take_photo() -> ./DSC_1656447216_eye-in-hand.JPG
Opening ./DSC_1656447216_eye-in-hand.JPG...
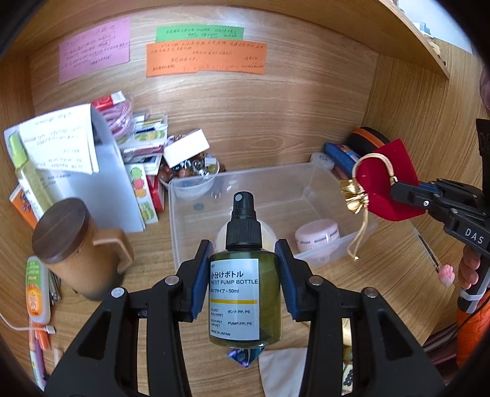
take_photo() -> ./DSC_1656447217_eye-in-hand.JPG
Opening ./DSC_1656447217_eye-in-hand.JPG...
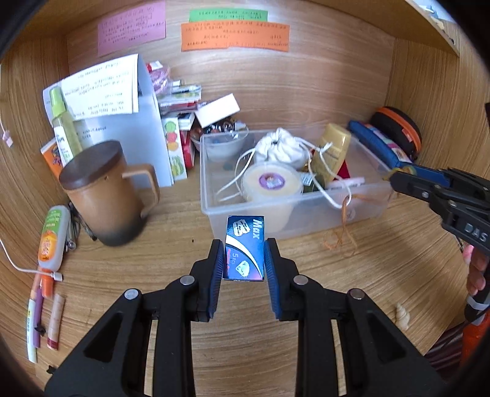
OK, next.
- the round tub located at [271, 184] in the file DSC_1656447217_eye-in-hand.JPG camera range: 0.202m
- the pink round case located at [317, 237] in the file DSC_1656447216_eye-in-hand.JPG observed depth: 0.219m
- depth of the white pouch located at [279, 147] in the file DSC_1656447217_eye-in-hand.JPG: 0.217m
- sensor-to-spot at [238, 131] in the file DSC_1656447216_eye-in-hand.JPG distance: 0.350m
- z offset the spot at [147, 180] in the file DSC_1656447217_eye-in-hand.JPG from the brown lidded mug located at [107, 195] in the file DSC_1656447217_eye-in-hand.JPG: 0.124m
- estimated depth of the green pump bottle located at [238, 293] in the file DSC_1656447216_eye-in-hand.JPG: 0.083m
